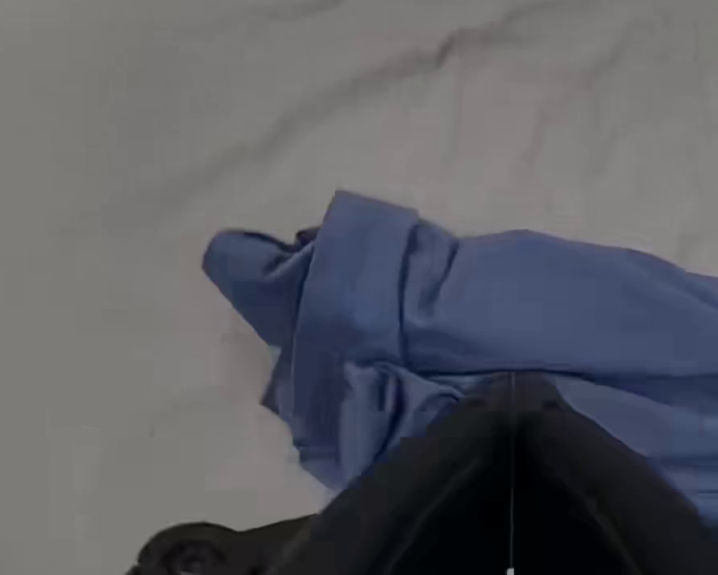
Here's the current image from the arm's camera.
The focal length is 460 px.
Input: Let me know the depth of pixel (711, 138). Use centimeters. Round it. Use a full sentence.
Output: Relative to the camera, pixel (711, 138) sits at a depth of 24 cm.
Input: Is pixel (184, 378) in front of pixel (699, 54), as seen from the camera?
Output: yes
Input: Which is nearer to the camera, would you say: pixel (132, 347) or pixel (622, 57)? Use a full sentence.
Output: Looking at pixel (132, 347) and pixel (622, 57), what sits nearer the lens is pixel (132, 347).
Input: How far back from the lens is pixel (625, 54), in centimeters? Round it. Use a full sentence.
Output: Along the camera's viewing axis, pixel (625, 54) is 27 cm out.
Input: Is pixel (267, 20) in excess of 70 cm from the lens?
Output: no
